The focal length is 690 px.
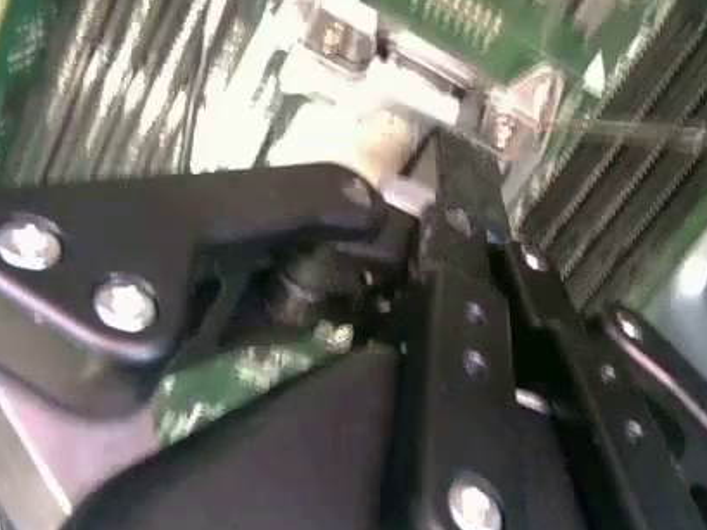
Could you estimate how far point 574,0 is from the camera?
15.0cm

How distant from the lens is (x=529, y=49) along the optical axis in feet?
0.519

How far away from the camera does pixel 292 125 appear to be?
0.161 meters

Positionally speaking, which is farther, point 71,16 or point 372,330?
point 71,16

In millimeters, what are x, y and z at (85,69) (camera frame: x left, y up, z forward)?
(62, 45, 160)

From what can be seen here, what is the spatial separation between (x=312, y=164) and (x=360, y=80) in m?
0.051

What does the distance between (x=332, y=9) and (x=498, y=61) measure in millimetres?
41

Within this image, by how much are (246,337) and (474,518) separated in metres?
0.056

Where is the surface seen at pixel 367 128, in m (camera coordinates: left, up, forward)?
(-0.003, 0.033, 0.162)

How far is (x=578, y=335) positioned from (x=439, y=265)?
2.4 centimetres

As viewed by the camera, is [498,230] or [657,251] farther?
[657,251]

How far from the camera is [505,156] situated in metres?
0.169

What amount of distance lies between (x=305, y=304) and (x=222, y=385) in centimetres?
10.8

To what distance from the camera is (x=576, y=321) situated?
0.376 feet

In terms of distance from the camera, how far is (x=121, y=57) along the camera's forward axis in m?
0.158

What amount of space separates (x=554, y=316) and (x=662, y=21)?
0.292 feet

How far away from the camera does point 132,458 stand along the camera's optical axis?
72 millimetres

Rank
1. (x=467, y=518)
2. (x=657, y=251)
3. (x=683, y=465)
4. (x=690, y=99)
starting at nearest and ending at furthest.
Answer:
(x=467, y=518), (x=683, y=465), (x=690, y=99), (x=657, y=251)

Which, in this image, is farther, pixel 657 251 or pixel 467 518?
pixel 657 251

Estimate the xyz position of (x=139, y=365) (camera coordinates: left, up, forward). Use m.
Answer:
(0.021, -0.010, 0.071)

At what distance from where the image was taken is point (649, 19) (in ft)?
0.506

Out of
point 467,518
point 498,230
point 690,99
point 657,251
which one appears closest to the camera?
point 467,518

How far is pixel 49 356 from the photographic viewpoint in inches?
2.74
